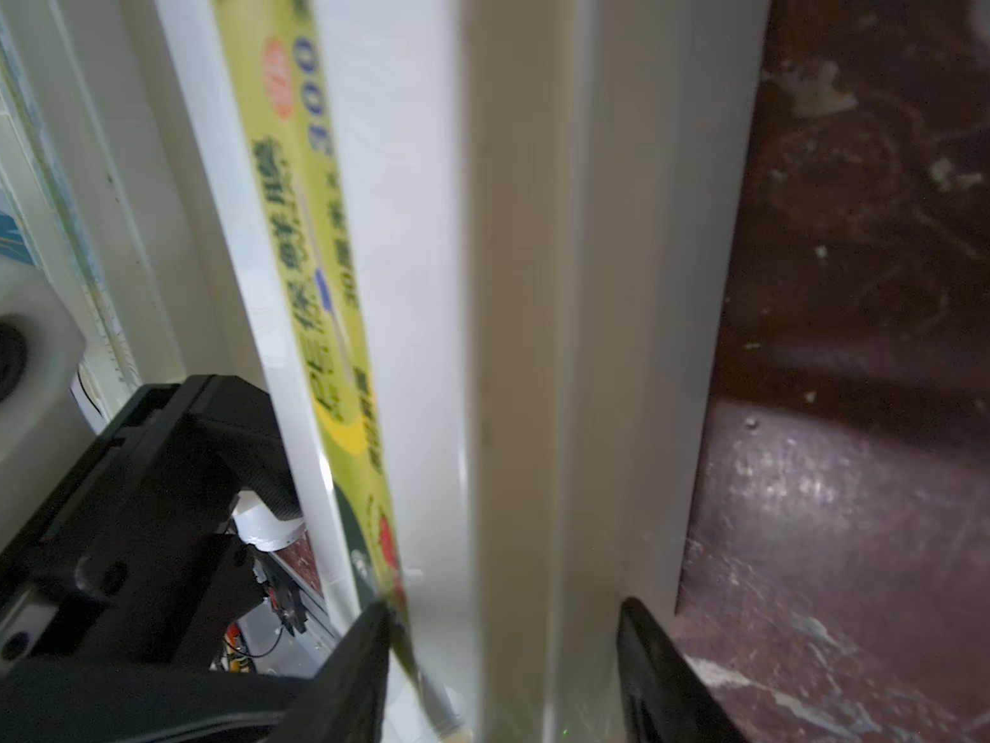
The move that takes the tool tip to the yellow label, in its own frame, is 3.0 centimeters to the left, 9.8 centimeters up and 0.2 centimeters forward.
